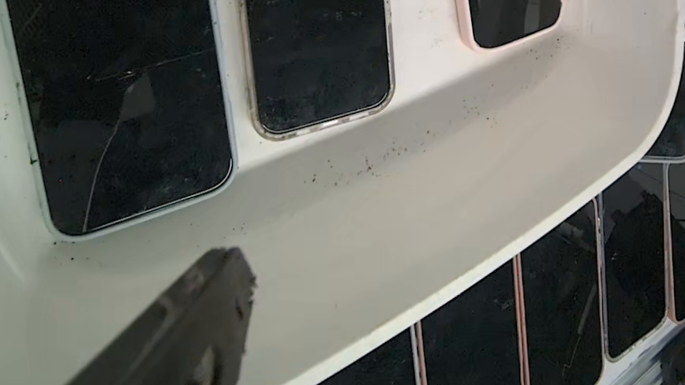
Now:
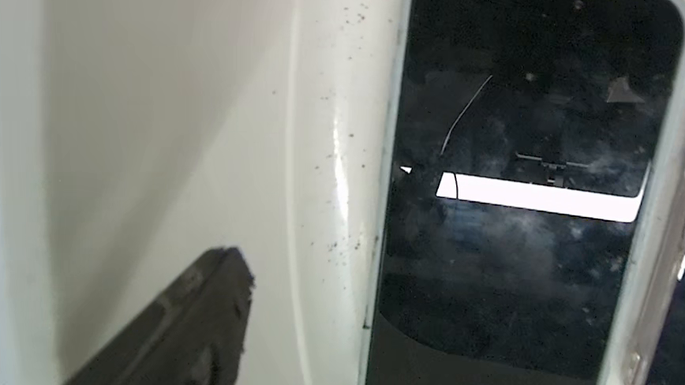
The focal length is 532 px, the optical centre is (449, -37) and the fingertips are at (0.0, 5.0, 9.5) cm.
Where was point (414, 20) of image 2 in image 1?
out of view
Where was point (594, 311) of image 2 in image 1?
[204, 68]
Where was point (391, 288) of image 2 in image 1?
[42, 114]
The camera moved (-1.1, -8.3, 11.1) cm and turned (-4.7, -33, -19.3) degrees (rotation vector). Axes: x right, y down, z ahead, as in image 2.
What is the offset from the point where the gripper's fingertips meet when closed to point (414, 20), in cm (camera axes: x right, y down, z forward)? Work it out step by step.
Same point in image 1: out of view, so can't triangulate
Estimated depth ≈ 14.3 cm
Right of the camera = (x - centre x) · depth / focal length = (414 - 449) · 14.3 / 532 = -0.9 cm
Down from the camera = (y - centre y) · depth / focal length = (20 - (-37)) · 14.3 / 532 = 1.5 cm
From the fingertips = (right, down, depth) - fingertips = (-0.9, 1.5, 14.3) - (0.0, 5.0, 9.5) = (-0.9, -3.5, 4.8) cm
Is that point where the fingertips would close? no
